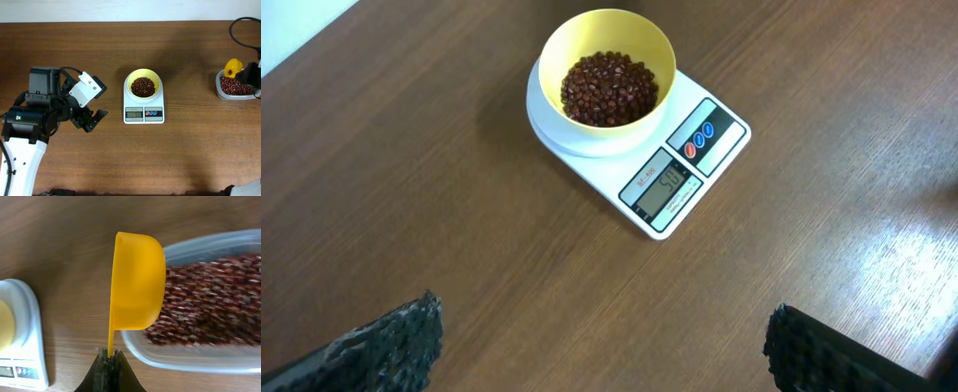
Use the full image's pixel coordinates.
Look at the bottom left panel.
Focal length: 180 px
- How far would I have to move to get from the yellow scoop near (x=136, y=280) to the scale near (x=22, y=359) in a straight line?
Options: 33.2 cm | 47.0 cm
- 33.2 cm
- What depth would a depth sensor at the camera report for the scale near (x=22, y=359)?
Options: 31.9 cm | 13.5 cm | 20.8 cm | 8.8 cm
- 31.9 cm
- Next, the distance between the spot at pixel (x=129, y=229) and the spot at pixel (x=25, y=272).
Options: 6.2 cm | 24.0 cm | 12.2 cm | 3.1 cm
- 24.0 cm
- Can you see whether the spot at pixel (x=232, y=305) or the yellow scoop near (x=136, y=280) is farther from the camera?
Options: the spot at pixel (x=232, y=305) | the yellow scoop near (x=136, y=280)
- the spot at pixel (x=232, y=305)
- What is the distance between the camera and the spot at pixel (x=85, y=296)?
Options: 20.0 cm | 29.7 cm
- 29.7 cm
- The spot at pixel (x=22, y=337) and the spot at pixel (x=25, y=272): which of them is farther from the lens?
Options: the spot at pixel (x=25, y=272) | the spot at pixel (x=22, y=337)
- the spot at pixel (x=25, y=272)
